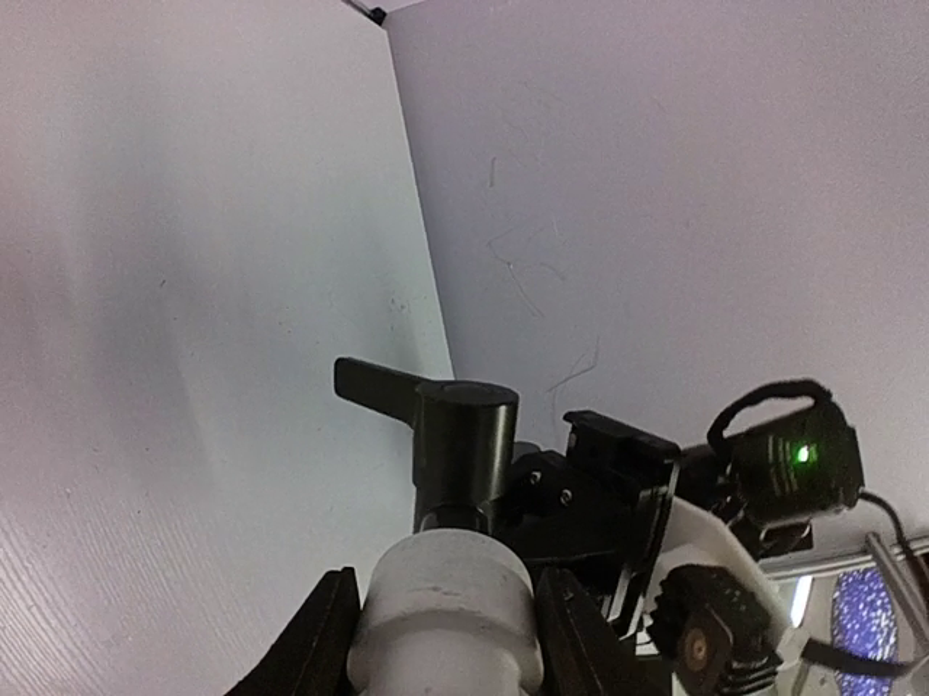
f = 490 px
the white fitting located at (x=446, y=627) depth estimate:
2.9 inches
